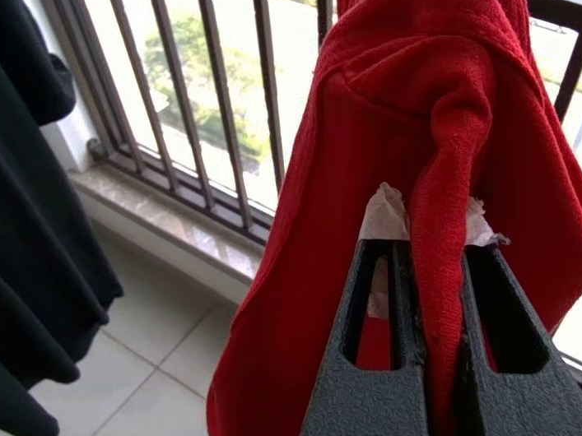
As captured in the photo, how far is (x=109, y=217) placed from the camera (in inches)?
66.58

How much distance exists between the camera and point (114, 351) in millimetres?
1554

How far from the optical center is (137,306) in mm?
1637

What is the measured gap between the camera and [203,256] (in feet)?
4.732

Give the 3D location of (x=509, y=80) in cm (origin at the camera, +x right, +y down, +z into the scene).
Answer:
(5.5, -3.5, 13.0)

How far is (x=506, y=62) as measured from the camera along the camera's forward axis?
12.9 centimetres

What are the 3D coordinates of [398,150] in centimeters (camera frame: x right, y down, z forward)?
(2.7, -1.7, 13.4)

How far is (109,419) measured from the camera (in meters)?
1.420

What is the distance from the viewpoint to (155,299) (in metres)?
1.637

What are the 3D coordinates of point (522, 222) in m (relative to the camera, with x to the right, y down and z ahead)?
(0.063, 0.001, 0.141)

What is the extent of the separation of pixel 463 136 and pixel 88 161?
1724 mm

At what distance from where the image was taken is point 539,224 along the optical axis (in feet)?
0.457

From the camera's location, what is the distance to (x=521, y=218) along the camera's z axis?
140mm

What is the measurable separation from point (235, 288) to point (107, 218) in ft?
1.592
